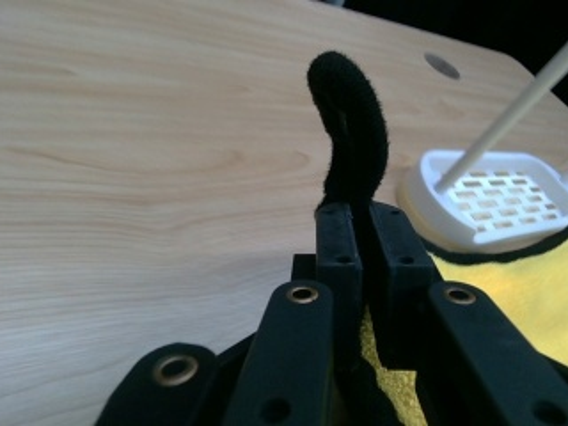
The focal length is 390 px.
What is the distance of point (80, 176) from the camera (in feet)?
0.560

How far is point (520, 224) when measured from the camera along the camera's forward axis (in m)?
0.245

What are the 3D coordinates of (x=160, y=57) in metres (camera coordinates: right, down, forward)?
(-0.076, -0.096, 0.246)

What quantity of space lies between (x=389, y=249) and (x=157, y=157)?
145 mm

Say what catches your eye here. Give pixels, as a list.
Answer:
- hem (348, 116)

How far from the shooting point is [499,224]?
240mm

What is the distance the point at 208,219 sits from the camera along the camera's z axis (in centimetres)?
17.9

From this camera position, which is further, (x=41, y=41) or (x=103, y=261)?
(x=41, y=41)

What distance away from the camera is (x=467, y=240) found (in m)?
0.211

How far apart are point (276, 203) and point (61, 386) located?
0.116m

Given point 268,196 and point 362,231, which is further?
point 268,196

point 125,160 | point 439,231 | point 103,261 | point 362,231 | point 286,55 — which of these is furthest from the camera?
point 286,55

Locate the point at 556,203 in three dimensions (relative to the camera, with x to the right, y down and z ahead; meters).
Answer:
(0.216, -0.008, 0.285)

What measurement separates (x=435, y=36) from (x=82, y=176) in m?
0.491

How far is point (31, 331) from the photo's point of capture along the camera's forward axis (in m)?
0.129

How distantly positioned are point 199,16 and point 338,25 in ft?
0.519

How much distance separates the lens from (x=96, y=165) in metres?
0.177

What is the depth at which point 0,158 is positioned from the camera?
16.3cm
